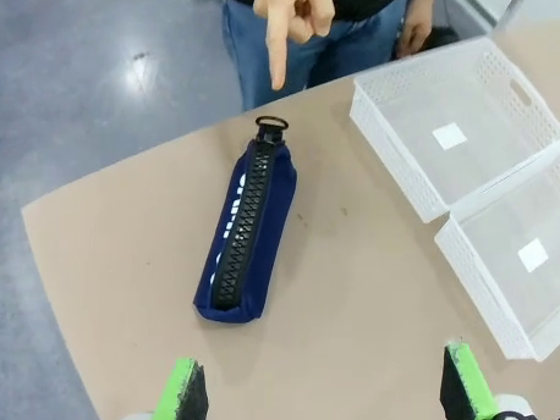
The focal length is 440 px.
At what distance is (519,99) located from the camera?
625 millimetres

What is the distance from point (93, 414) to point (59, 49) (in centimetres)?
150.7

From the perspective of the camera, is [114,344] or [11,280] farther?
[11,280]

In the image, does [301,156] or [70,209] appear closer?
[70,209]

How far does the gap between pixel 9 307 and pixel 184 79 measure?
108.1cm

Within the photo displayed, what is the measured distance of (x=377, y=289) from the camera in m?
0.519

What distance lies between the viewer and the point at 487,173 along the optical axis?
0.606m

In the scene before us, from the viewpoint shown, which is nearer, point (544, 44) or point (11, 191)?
point (544, 44)

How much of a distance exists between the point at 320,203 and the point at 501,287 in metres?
0.270

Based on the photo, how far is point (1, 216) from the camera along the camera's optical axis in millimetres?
1379

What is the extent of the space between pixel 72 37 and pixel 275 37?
5.656ft

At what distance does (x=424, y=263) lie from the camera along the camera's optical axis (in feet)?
1.773

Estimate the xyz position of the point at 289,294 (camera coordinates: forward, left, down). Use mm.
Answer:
(504, -10, 98)

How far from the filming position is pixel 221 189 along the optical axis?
21.62 inches

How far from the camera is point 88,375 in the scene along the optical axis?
43.8 centimetres

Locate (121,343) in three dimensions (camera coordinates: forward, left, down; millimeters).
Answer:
(458, 178, 149)

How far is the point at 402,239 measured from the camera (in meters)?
0.550
